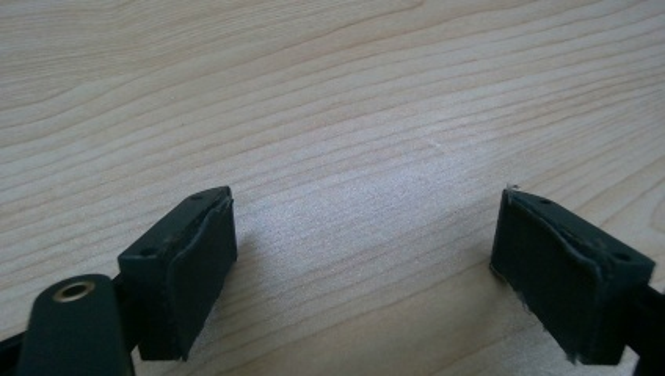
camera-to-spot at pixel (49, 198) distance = 4in
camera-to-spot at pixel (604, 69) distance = 6in
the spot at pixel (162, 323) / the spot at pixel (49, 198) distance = 3in
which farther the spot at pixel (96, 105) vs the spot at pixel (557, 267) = The spot at pixel (96, 105)
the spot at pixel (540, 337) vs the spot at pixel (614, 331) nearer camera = The spot at pixel (614, 331)
